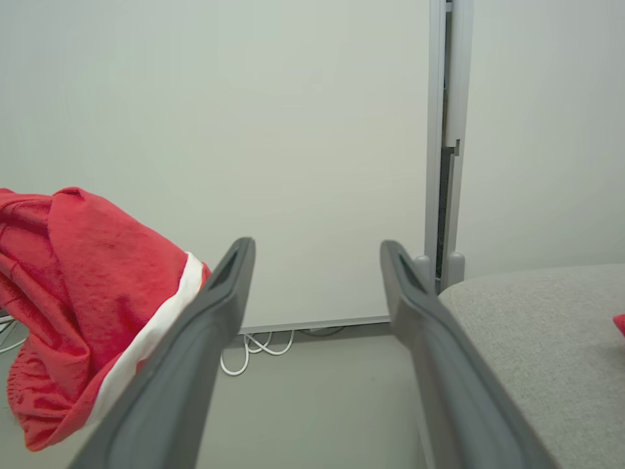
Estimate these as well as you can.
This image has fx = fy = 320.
<question>distance point 473,30 and point 191,182
I need it in millimetres. No need to be exact.</question>
<answer>about 628 millimeters</answer>
<question>Need depth of point 191,182 from the camera. I need it in millimetres. No need to be exact.</question>
<answer>about 687 millimeters</answer>
<question>Please tell me the depth of point 473,30 as seen from the camera. I need it in millimetres. No need to be exact.</question>
<answer>about 561 millimeters</answer>
<question>Point 107,232 or point 90,48: which one is farther away from the camera?</question>
<answer>point 90,48</answer>
<question>Can you tell how far point 559,440 is from the camera? I need it in millimetres. No need to be exact.</question>
<answer>about 227 millimeters</answer>
